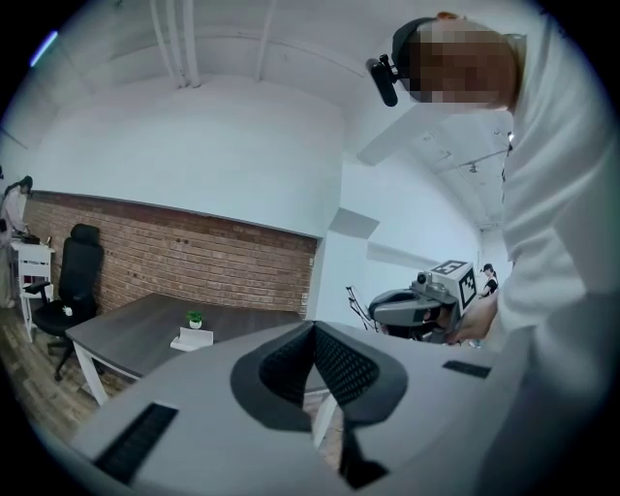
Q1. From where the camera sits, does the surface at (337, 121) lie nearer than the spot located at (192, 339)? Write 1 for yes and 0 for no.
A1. 0

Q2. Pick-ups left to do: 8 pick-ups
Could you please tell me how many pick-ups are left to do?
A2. 8 pick-ups are left.

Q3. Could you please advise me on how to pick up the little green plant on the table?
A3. Please grip it gently by its pot rather than its leaves, and keep it upright.

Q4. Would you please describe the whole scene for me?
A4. This is an indoor room with white upper walls, a stretch of brickwork and a wood-look floor, seen through a wide-angle lens. A dark-topped table stands near the middle with a little greenery on it, and there is seating off to the left. A person in white leans in from the right beside a hand-held device, and other people are visible in the background.

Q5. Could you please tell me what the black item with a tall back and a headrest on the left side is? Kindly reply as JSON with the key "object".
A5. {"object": "office chair"}

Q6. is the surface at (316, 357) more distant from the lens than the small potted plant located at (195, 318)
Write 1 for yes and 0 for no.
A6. 0

